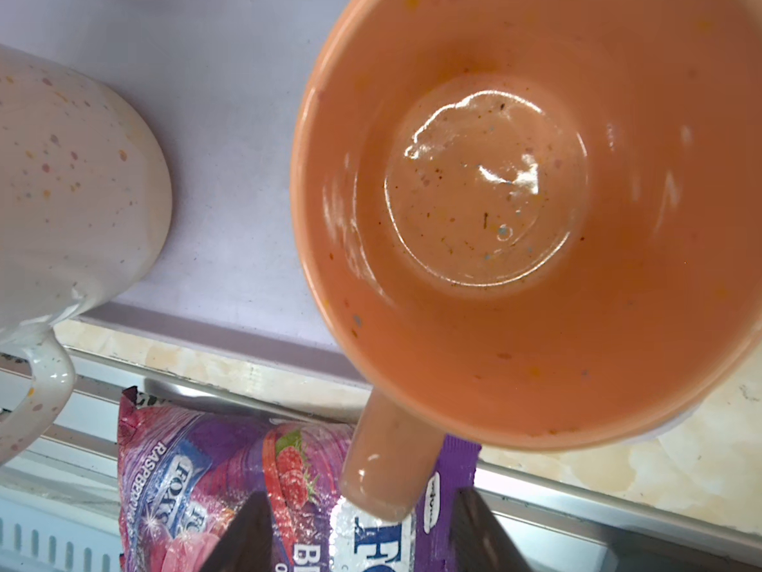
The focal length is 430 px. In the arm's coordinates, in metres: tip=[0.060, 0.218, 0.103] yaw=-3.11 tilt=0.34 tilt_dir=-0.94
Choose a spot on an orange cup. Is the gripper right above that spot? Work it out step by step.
Orange cup: pixel (559, 166)
Where the gripper would land: (363, 492)
Offset right in the picture ≈ 0.053 m
Offset up in the picture ≈ 0.071 m
Picture right, in the arm's axes = (cos(yaw), sin(yaw)) = (cos(-3.11), sin(-3.11)) = (-1.000, -0.032)
Picture up, in the arm's axes = (-sin(yaw), cos(yaw)) = (0.032, -1.000)
Move = offset right · picture right + offset up · picture up = 0.053 · (-1.000, -0.032) + 0.071 · (0.032, -1.000) = (-0.051, -0.073) m
New position = tip + move = (0.060, 0.218) + (-0.051, -0.073) = (0.009, 0.145) m
Distance to move = √((-0.051)² + (-0.073)²) = 0.089 m
Lined up (within 0.02 m)? 0.089 ≥ 0.02, so no
